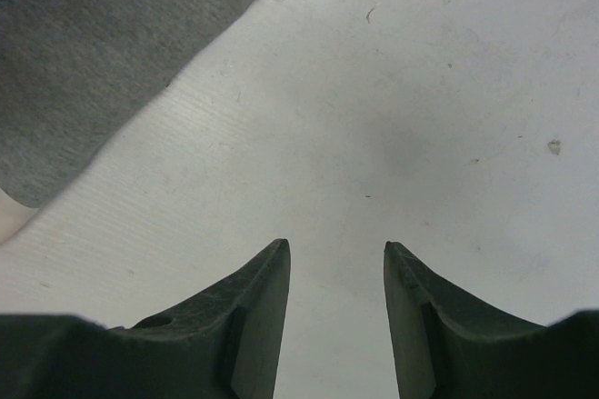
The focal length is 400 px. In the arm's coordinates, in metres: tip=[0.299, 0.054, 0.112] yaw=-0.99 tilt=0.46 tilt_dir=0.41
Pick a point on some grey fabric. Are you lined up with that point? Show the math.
Grey fabric: at (77, 47)
Going straight down, the gripper lands at: (323, 160)
Gap right in the image ≈ -0.128 m
Gap up in the image ≈ 0.067 m
Image right, in the arm's axes = (cos(yaw), sin(yaw)) = (cos(-0.99), sin(-0.99)) = (0.549, -0.836)
Image up, in the arm's axes = (-sin(yaw), cos(yaw)) = (0.836, 0.549)
Move = gap right × image right + gap up × image up = -0.128 × (0.549, -0.836) + 0.067 × (0.836, 0.549) = (-0.014, 0.144) m
Target = tip + move = (0.299, 0.054) + (-0.014, 0.144) = (0.285, 0.198) m
Length of the move = √((-0.014)² + 0.144²) = 0.145 m
Lined up (within 0.02 m)? 0.145 ≥ 0.02, so no
